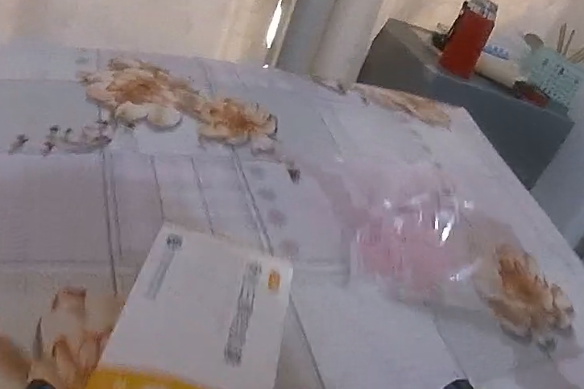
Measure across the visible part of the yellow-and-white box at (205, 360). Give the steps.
Physical size ≈ 6.8 cm
Opposite edges: (113, 332), (274, 381)
Apparent size = sqrt((274 - 113)^2 + (381 - 332)^2) = 168 px
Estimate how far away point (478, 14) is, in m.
0.869
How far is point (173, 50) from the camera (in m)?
0.946
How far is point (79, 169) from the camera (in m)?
0.302
